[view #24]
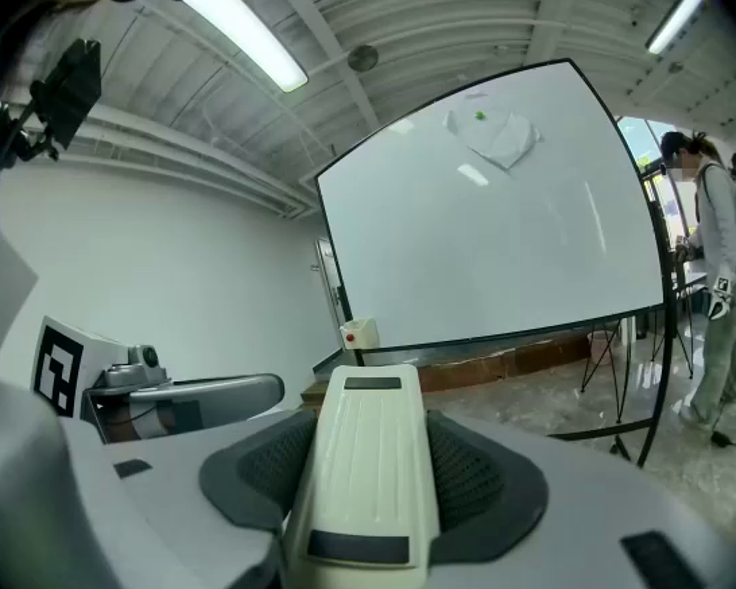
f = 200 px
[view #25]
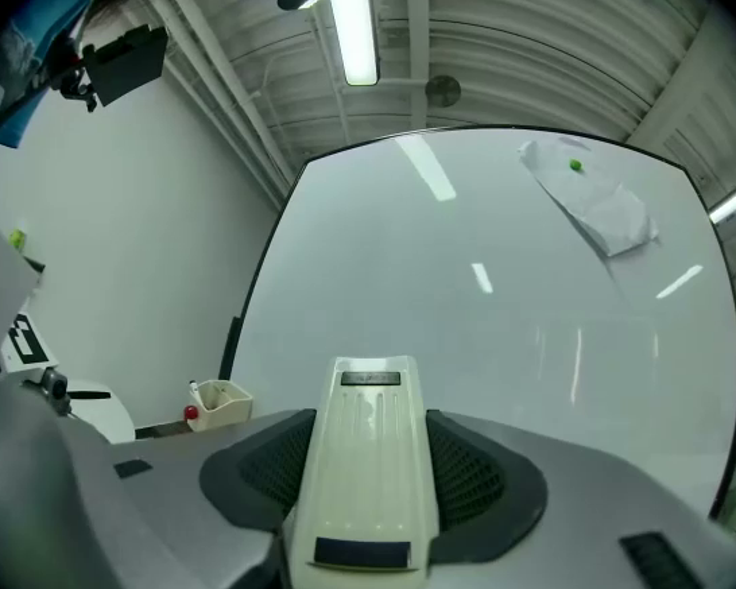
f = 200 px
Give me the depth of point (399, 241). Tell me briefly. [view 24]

59.5 cm or so.

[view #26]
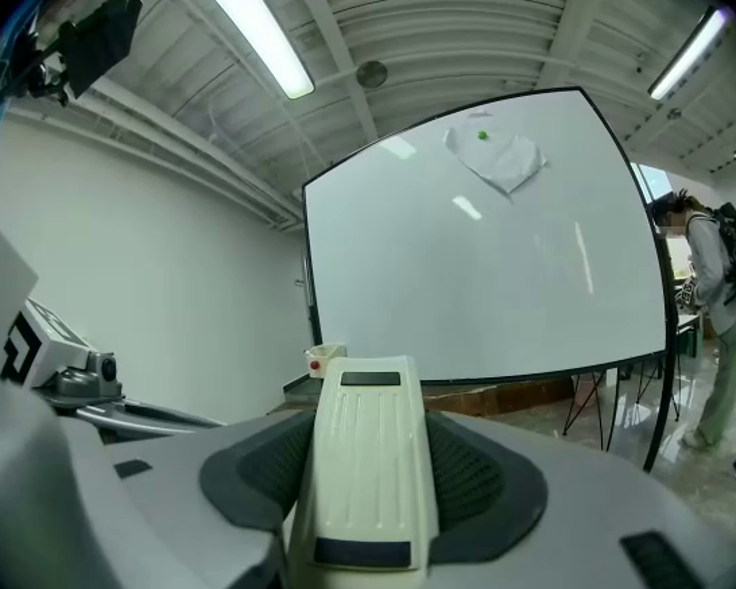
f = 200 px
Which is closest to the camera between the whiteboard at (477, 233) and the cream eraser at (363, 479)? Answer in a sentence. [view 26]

It's the cream eraser.

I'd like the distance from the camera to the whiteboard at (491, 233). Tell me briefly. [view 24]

Maybe 45.7 cm.

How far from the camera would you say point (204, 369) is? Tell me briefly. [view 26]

Approximately 142.7 cm.

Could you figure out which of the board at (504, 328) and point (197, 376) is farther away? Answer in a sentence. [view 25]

It's point (197, 376).

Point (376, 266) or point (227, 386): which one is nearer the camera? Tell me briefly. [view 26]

Point (376, 266).

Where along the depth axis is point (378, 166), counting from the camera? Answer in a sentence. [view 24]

It's about 57.5 cm away.

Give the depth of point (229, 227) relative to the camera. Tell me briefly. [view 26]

Roughly 189.8 cm from the viewpoint.

